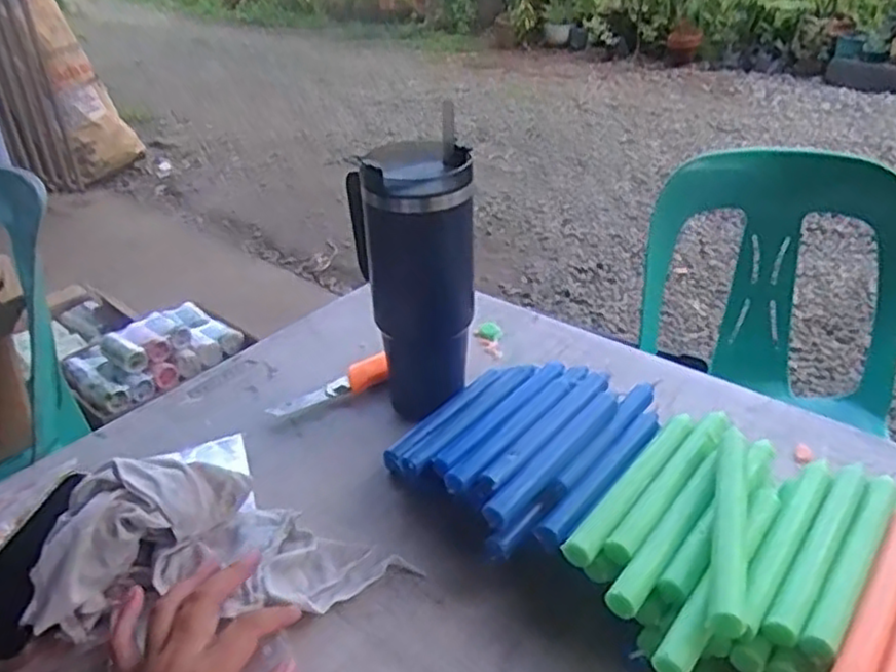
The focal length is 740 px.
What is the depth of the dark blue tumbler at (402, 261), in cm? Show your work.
Edge pixels: (400, 140), (443, 403)
True span ≈ 23.0 cm
Apparent span = √((443 − 400)² + (403 − 140)²) = 266 px
Distance from the camera = focal length × true span ÷ apparent span = 740 × 23.0 ÷ 266 = 64.0 cm
